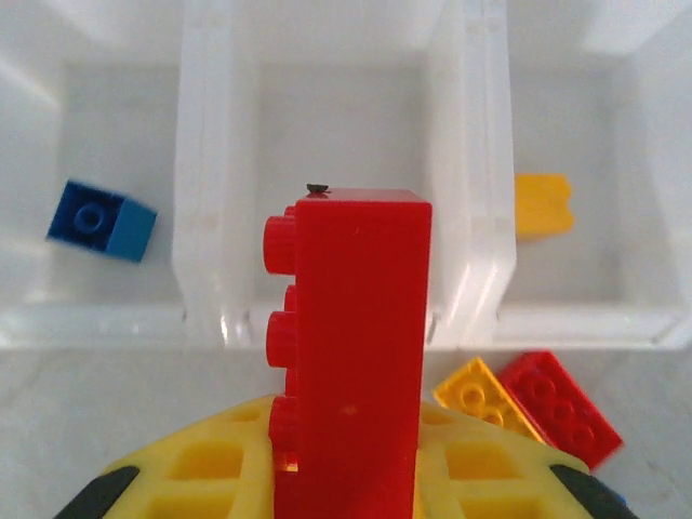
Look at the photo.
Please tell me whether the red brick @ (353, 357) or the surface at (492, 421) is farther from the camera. surface at (492, 421)
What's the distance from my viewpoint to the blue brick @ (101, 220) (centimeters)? 21.0
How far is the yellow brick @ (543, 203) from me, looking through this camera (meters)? 0.223
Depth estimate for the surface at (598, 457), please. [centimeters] 22.4
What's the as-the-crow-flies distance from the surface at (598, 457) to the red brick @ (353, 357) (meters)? 0.232
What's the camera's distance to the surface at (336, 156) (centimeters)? 25.6
